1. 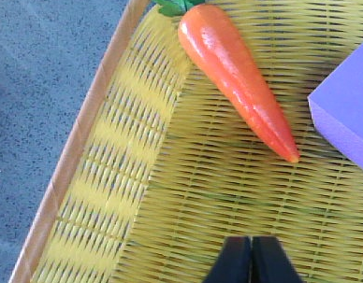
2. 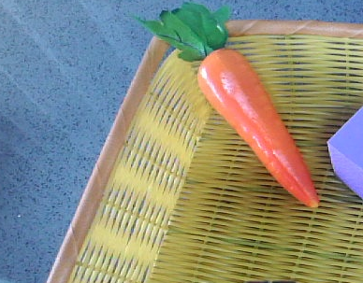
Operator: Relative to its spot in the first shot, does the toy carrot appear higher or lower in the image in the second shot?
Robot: lower
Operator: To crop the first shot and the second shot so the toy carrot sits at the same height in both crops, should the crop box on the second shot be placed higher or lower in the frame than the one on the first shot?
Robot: lower
